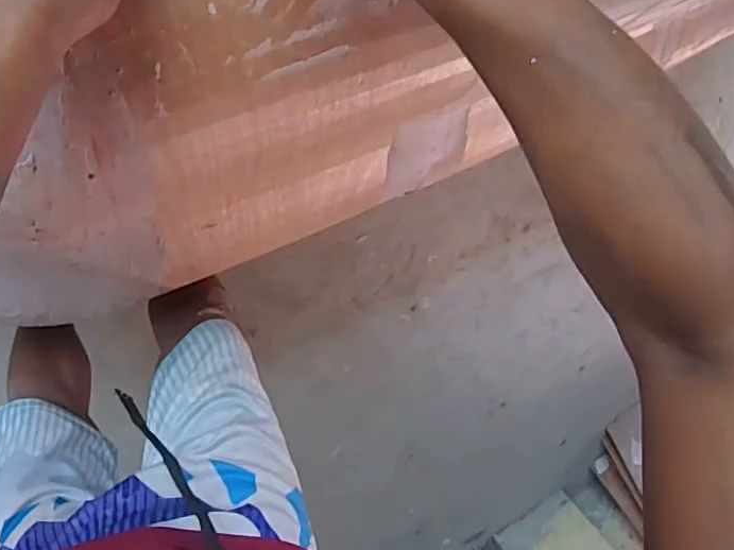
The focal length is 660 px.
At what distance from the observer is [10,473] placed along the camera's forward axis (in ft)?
1.822

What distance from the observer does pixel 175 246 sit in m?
0.644

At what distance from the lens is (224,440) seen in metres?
0.597

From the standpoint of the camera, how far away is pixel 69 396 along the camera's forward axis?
28.46 inches

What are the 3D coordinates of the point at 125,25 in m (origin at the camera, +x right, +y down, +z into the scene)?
(-0.140, -0.147, 0.347)

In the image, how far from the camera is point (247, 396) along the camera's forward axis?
0.646 metres

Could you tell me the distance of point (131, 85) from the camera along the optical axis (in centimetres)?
36.6

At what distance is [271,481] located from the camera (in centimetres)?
58.8

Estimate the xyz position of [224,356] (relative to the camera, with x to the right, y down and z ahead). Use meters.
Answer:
(-0.144, 0.086, 0.669)

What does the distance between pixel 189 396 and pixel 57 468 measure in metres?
0.150

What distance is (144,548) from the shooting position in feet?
1.573

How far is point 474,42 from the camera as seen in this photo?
0.283 metres

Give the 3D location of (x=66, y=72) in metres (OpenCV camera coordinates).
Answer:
(-0.174, -0.118, 0.340)
